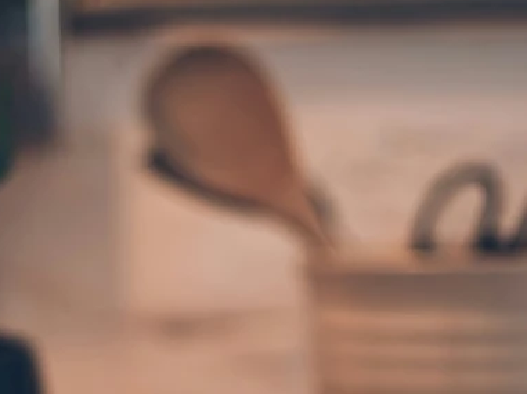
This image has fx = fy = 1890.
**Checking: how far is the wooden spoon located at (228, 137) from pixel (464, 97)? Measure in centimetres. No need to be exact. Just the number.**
18

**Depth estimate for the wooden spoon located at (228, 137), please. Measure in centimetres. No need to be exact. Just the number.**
95

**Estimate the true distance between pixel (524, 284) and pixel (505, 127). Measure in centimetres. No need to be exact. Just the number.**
22

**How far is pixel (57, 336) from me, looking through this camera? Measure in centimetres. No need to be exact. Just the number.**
108

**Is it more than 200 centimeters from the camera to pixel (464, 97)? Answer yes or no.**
No

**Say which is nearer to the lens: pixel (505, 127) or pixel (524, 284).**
pixel (524, 284)

